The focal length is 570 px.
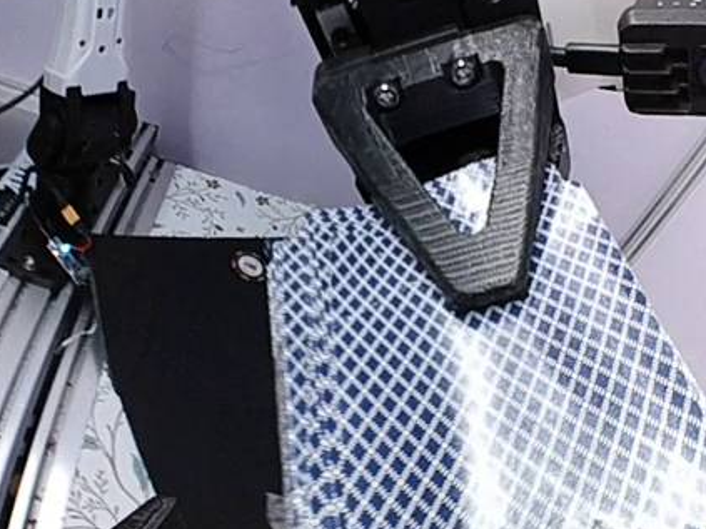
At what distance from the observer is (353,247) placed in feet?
0.406

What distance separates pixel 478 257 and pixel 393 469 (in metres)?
0.045

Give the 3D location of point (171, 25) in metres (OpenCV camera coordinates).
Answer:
(-0.223, -0.280, 0.617)

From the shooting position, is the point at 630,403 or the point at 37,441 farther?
the point at 37,441

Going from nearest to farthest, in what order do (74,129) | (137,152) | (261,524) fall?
(261,524) < (74,129) < (137,152)

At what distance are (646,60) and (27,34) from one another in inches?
28.29

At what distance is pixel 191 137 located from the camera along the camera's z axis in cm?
70.9

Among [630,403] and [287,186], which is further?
[287,186]

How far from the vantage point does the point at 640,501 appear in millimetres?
70

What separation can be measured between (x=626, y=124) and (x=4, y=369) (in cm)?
78.7

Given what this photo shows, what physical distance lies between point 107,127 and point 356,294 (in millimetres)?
406

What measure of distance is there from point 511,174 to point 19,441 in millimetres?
390

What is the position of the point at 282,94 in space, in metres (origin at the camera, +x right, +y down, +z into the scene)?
(-0.089, -0.209, 0.679)

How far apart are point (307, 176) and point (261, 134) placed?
0.086 m

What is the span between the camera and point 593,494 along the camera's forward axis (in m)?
0.074

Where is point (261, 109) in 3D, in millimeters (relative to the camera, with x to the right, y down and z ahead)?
(-117, -192, 689)

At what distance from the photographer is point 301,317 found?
0.373ft

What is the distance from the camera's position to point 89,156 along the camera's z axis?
445mm

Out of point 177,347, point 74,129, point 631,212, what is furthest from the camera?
point 631,212

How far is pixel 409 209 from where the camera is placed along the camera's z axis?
0.399 ft

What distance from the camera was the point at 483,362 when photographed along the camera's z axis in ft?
0.321

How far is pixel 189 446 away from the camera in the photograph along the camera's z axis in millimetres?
404
